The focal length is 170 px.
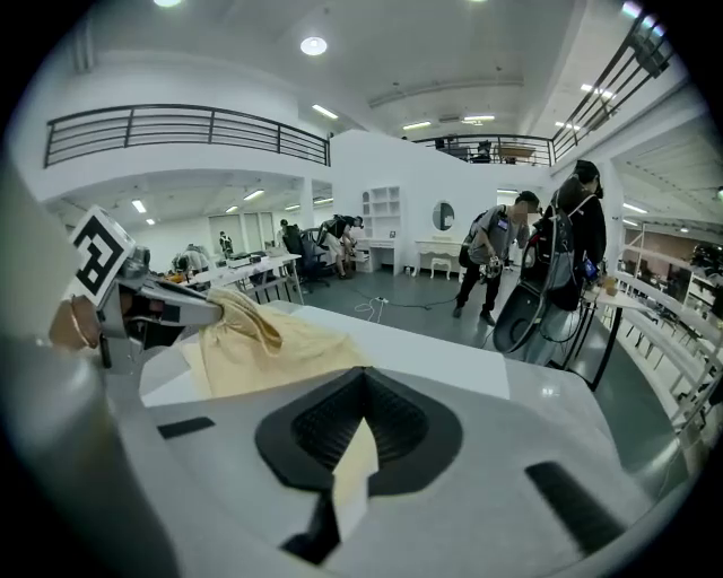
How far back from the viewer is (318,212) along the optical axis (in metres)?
6.952

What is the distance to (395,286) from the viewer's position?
3.025 m

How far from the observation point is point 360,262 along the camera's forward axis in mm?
3972

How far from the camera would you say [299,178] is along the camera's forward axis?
12.312 ft

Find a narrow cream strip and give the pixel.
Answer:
[351, 467]

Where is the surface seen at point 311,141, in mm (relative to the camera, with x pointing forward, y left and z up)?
(3750, 1399, 3818)

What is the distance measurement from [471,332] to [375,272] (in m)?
2.520

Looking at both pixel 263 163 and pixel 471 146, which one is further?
pixel 471 146

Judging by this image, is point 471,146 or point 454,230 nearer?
point 454,230

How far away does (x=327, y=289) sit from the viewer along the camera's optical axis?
3001mm

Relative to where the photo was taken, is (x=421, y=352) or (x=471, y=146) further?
(x=471, y=146)

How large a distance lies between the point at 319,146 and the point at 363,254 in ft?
11.228

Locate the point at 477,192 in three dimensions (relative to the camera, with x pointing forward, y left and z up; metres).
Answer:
(2.729, -2.221, 1.749)

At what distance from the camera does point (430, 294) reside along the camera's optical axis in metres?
2.649

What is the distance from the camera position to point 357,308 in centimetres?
228.6

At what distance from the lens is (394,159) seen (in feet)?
10.855

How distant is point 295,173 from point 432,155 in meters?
3.076

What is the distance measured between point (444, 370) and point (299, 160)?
4.770m
